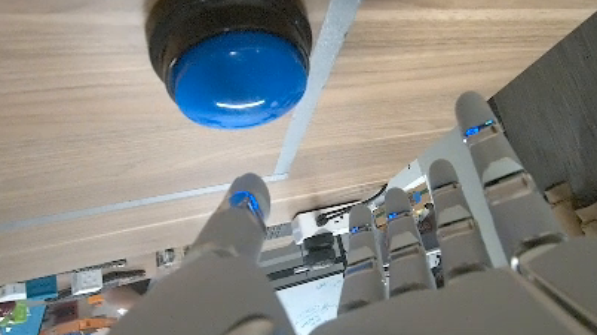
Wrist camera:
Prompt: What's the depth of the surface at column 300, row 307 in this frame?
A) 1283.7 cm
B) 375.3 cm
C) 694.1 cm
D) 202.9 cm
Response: D

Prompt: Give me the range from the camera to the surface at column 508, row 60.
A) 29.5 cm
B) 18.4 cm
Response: A

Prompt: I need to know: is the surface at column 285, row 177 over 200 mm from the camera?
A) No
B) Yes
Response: B

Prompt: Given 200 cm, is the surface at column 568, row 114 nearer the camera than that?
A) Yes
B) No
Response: A

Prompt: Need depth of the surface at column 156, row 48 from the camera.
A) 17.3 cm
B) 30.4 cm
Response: A

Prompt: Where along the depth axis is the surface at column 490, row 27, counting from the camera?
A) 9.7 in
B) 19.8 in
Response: A

